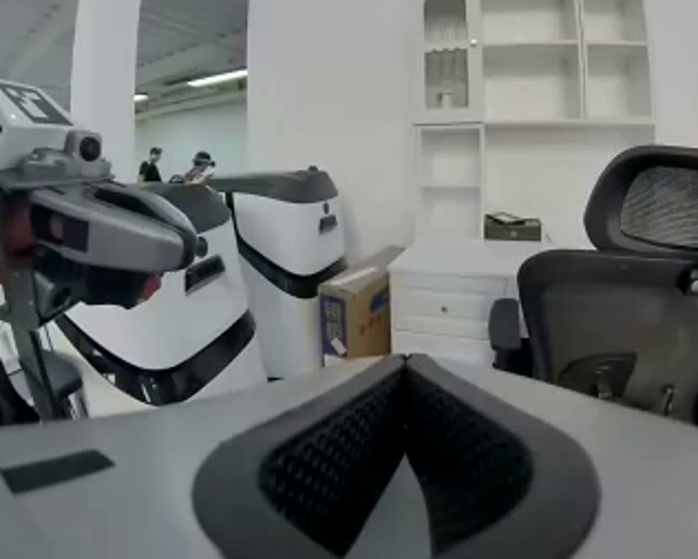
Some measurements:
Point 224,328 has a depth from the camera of 95.3 centimeters.
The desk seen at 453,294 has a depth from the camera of 104.4 centimeters.
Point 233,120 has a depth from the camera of 441.2 centimeters.
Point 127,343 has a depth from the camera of 70.6 centimeters.
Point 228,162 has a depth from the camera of 464.3 centimeters.
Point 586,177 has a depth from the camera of 114.0 centimeters.
